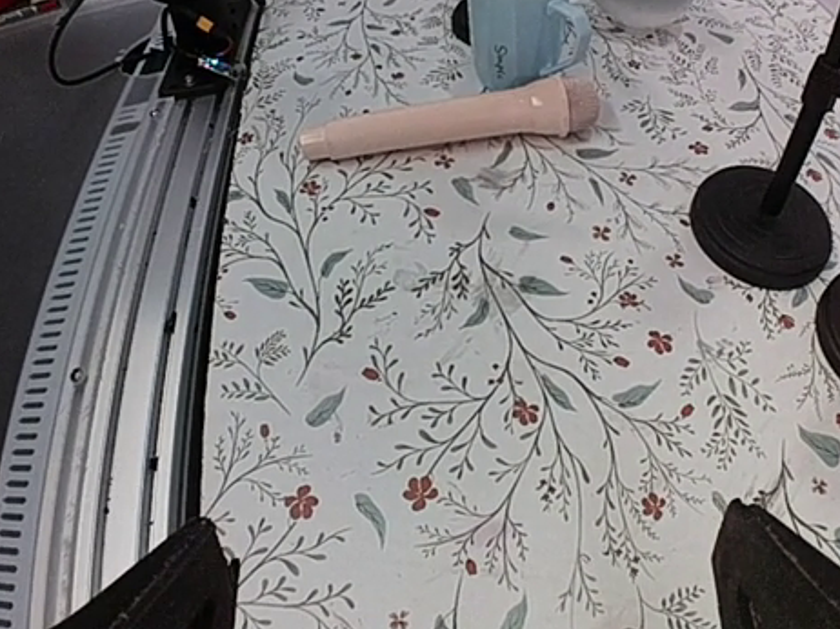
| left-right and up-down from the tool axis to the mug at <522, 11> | right 4.3cm, up 5.0cm |
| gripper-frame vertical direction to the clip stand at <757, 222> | down |
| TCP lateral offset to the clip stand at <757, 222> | right 20.4cm |
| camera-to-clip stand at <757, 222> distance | 40.3cm |
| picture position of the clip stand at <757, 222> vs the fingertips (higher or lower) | higher |
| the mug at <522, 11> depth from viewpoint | 44.7cm |
